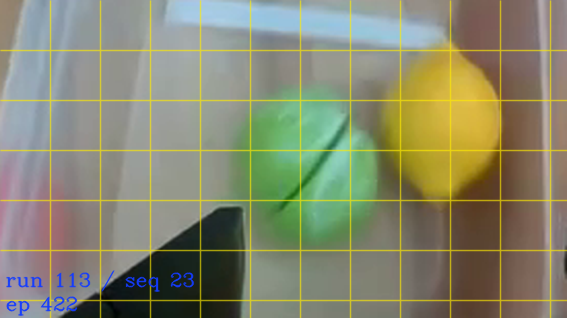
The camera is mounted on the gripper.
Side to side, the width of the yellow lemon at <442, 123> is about 4.4 centimetres.
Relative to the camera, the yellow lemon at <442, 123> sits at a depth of 22.8 centimetres.
